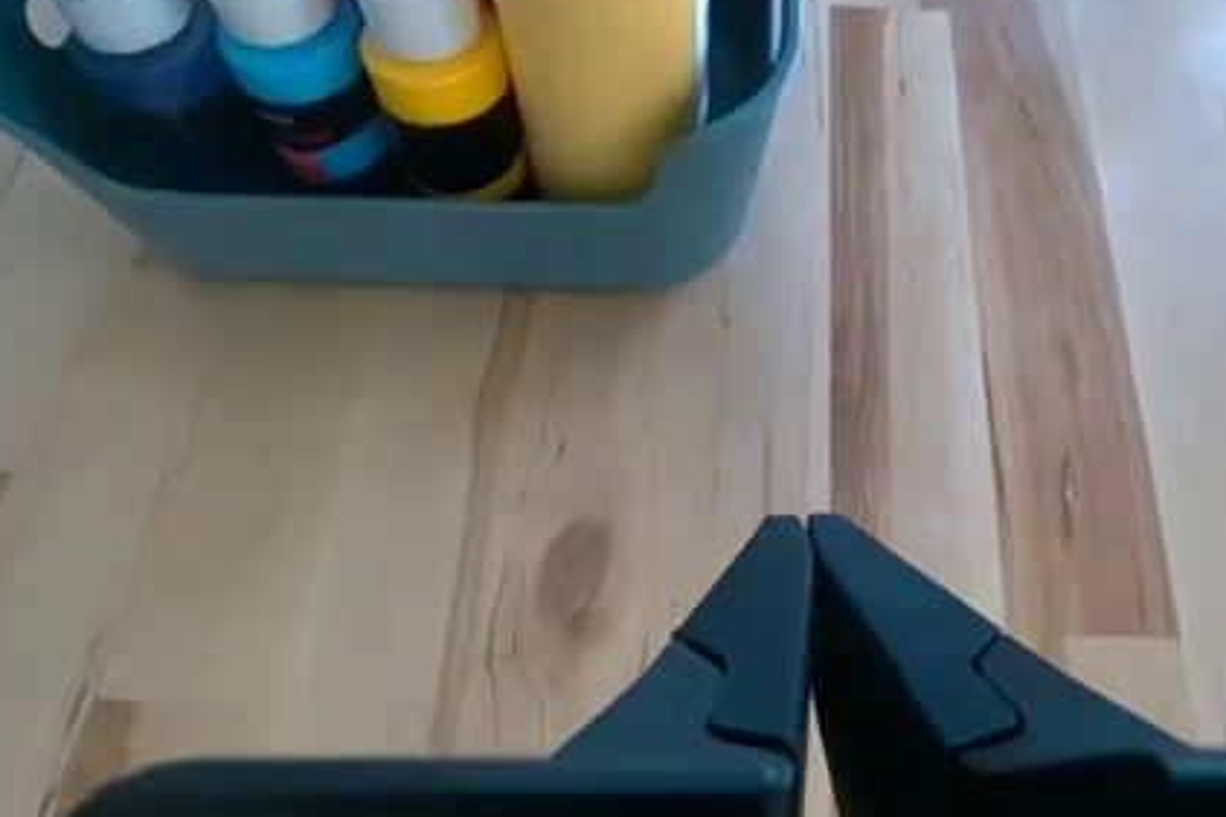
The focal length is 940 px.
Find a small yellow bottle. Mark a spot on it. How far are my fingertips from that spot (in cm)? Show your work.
Where the fingertips would meet: pixel (820, 548), depth ~ 10.9 cm
Small yellow bottle: pixel (437, 68), depth ~ 22.5 cm
Forward = object depth - fingertip depth = 22.5 - 10.9 = 11.6 cm
Right of the fingertips ~ -8.1 cm
Down from the fingertips ~ -9.5 cm
Total distance = sqrt(forward**2 + right**2 + down**2) = sqrt(11.6**2 + (-8.1)**2 + (-9.5)**2) = 17.0 cm
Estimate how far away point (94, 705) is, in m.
0.222
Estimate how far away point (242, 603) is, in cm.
23.5
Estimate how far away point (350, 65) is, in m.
0.229
